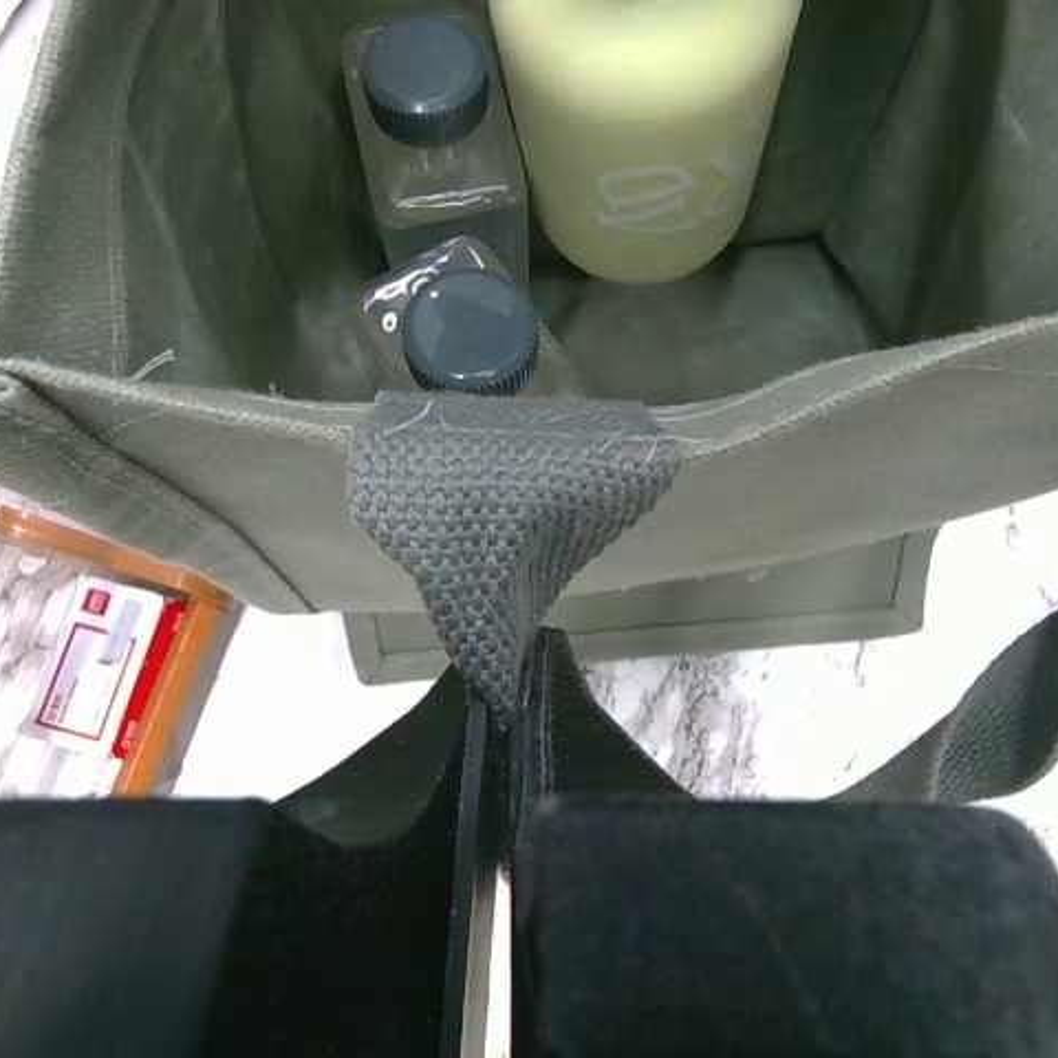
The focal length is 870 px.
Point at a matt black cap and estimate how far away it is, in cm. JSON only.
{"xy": [426, 67], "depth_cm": 24.0}
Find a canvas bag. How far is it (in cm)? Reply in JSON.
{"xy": [975, 307], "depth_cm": 26.7}
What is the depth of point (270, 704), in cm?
37.1
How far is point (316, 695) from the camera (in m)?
0.372
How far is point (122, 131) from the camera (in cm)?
13.4
